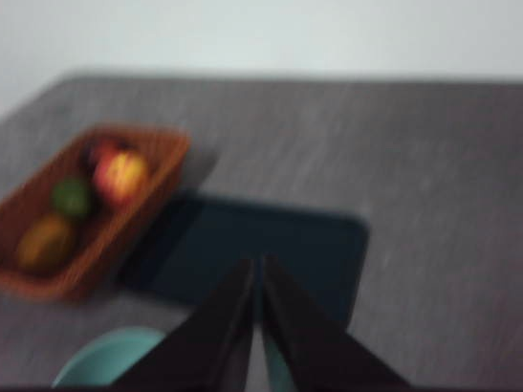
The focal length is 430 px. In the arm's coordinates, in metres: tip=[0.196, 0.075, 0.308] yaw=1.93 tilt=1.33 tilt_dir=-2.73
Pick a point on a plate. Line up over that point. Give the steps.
Plate: at (248, 240)
Spot straight below the gripper: below the image
Gap right in the image ≈ -0.066 m
Gap up in the image ≈ 0.288 m
Image right, in the arm's axes = (cos(yaw), sin(yaw)) = (cos(1.93), sin(1.93)) = (-0.352, 0.936)
Image up, in the arm's axes = (-sin(yaw), cos(yaw)) = (-0.936, -0.352)
Move = gap right · image right + gap up · image up = -0.066 · (-0.352, 0.936) + 0.288 · (-0.936, -0.352) = (-0.246, -0.163) m
New position = tip + move = (0.196, 0.075) + (-0.246, -0.163) = (-0.050, -0.088) m
Length of the move = √((-0.246)² + (-0.163)²) = 0.295 m
Lined up before moving (within 0.02 m)? 0.295 ≥ 0.02, so no
